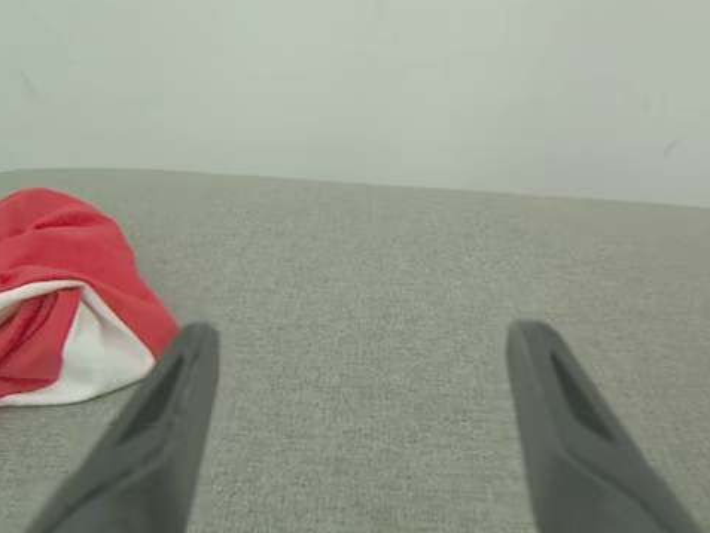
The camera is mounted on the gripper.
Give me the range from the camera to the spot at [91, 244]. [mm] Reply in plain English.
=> The spot at [91, 244] sits about 312 millimeters away.
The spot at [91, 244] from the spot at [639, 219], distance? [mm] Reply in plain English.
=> The distance is about 336 millimeters.
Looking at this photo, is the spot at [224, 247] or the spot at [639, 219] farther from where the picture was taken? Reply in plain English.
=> The more distant is the spot at [639, 219].
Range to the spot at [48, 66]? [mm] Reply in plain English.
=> Close to 649 millimeters.
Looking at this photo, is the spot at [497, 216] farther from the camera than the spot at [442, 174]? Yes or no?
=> no
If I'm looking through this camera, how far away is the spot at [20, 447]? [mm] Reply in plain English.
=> I'd estimate 255 millimeters.
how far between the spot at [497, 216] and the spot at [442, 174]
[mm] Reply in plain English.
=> About 231 millimeters.
